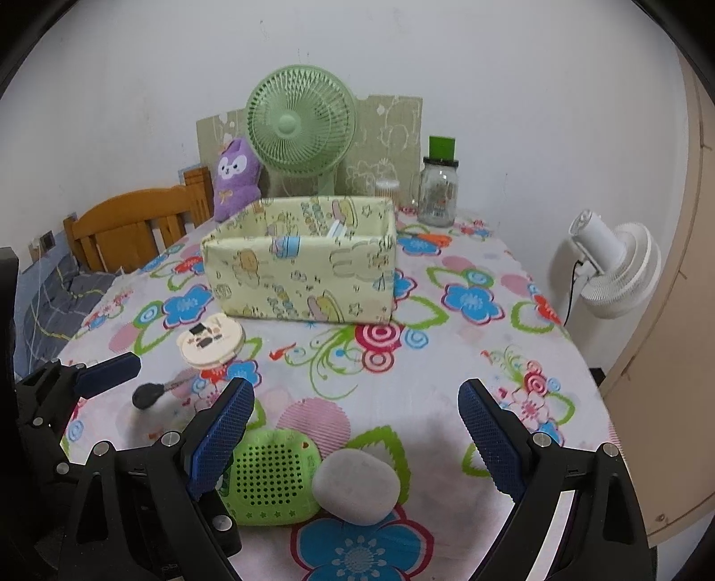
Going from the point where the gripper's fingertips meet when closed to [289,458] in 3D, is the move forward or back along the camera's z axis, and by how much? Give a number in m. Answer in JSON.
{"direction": "forward", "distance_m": 0.034}

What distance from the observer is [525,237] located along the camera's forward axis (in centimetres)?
64.8

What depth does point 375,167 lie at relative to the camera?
23.72 inches

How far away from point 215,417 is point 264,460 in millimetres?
108

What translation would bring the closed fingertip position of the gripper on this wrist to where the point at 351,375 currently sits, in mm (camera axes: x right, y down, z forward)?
(-5, 24, 105)

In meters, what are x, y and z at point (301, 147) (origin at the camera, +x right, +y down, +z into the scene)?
(-0.090, -0.266, 0.401)

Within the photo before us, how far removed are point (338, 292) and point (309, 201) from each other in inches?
6.68

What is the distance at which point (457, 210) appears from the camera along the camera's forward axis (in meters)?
0.633

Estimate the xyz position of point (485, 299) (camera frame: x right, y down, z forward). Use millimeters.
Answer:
(165, -8, 322)

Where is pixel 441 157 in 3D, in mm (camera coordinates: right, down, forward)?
(164, -283, 452)

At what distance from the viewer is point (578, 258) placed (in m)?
0.646

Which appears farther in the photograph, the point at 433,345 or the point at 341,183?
the point at 341,183

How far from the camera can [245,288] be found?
0.270 meters

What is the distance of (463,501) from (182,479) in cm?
16.8

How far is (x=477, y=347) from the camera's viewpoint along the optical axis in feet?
0.840

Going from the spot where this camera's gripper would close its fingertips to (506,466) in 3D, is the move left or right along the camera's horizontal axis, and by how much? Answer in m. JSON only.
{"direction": "right", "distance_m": 0.045}

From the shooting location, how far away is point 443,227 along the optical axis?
0.525 metres

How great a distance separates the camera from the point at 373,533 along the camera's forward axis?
126 millimetres

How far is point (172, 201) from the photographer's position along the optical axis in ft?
2.110

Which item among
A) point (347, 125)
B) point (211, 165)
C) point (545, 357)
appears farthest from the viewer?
point (211, 165)

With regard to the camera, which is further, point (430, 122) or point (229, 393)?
point (430, 122)

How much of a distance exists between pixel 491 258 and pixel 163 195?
871 millimetres

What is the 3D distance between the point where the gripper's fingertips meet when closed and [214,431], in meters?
0.072

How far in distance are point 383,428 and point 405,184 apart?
1.924 feet

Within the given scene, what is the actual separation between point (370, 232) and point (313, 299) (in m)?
0.152

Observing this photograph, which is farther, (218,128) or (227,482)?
(218,128)

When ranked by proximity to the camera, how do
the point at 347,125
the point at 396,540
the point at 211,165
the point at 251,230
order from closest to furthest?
the point at 396,540 → the point at 251,230 → the point at 347,125 → the point at 211,165
